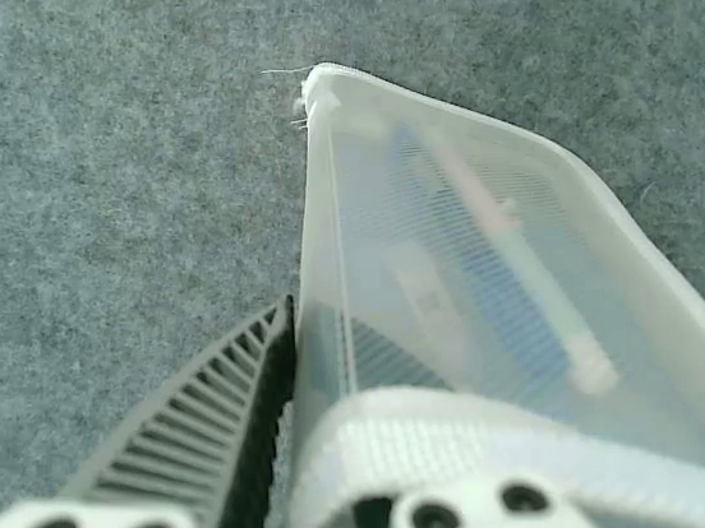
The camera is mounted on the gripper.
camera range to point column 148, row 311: 9.9 inches
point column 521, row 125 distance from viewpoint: 11.2 inches
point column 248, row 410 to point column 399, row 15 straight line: 9.4 inches
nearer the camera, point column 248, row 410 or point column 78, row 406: point column 248, row 410
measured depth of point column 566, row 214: 10.6 inches
